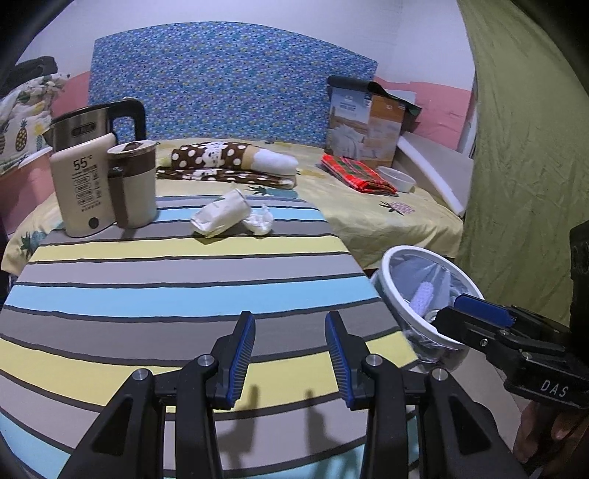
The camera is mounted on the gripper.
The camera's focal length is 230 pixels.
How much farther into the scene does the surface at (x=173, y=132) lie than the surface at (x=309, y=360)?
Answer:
34.4 inches.
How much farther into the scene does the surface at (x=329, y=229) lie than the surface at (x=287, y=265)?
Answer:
4.0 inches.
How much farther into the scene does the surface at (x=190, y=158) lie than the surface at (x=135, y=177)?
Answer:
15.7 inches.
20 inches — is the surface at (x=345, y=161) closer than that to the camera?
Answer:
Nope.
